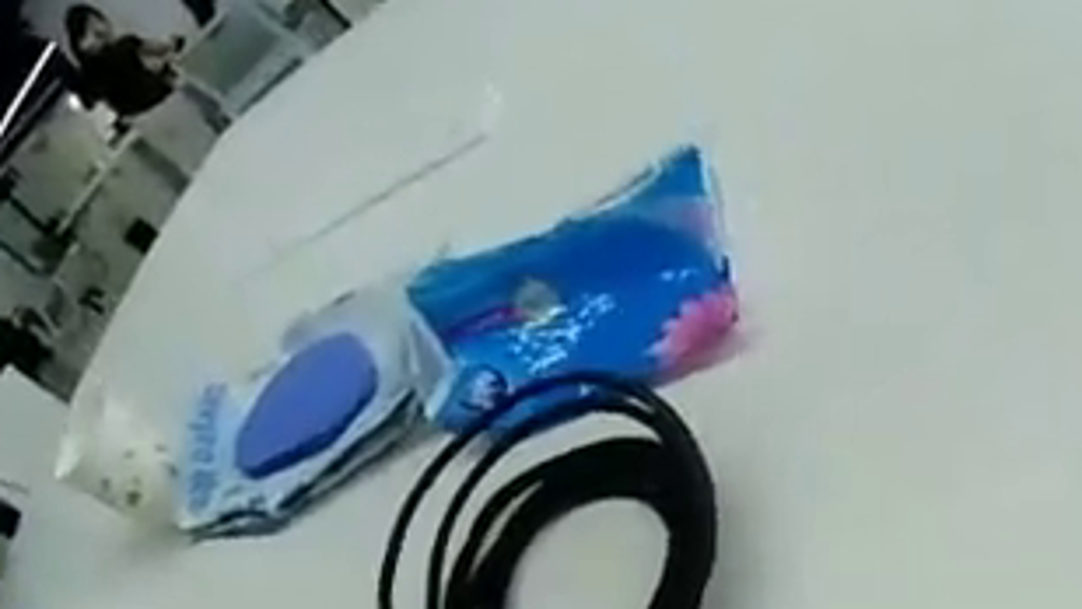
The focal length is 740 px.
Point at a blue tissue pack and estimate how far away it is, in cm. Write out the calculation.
Location: (621, 292)
Opposite edges: (432, 376), (721, 242)
Span in pixels = sqrt((721 - 432)^2 + (376 - 242)^2) = 319 px
True span ≈ 12.5 cm
Distance = focal length * true span / span in pixels = 740 * 12.5 / 319 = 29.0 cm
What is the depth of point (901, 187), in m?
0.236
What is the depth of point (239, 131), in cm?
112.0
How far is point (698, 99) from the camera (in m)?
0.342
